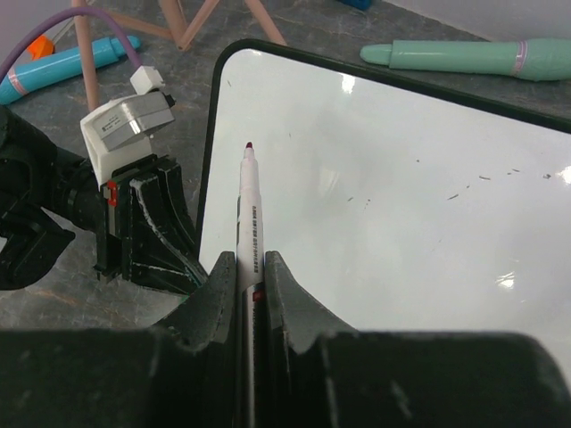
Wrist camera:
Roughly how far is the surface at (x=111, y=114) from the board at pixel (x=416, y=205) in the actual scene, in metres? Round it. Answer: 0.20 metres
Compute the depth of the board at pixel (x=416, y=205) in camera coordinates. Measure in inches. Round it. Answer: 9 inches
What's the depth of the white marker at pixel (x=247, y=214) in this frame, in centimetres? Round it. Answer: 14 centimetres
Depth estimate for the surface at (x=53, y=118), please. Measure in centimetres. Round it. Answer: 50 centimetres
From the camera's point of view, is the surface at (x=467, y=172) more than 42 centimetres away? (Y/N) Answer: N
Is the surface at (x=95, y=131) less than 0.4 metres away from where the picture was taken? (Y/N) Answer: Y
